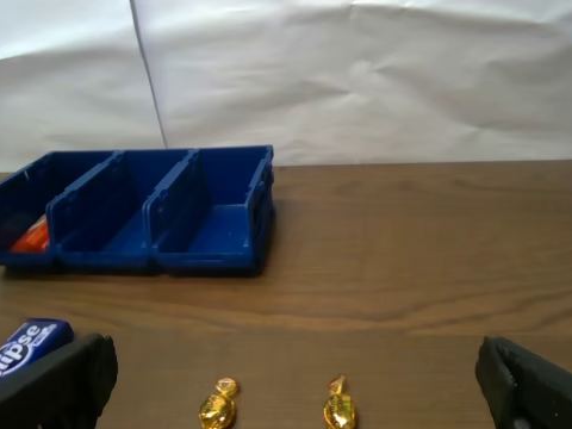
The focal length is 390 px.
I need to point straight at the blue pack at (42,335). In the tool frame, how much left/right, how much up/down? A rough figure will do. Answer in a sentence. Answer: It's 20 centimeters left and 15 centimeters down in the gripper's frame.
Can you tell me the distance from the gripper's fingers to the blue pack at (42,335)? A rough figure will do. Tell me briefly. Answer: 29 centimeters from the fingertips.
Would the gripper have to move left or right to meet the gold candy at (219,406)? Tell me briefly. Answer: Left for the gold candy at (219,406).
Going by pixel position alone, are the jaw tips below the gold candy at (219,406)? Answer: No.
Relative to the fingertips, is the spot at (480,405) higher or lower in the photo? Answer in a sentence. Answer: The spot at (480,405) is lower in the photo.
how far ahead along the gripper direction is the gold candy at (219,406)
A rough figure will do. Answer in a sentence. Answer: I'd say 9 centimeters.
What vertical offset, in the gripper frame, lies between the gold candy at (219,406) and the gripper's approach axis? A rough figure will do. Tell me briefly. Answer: Around 16 centimeters down, I think.
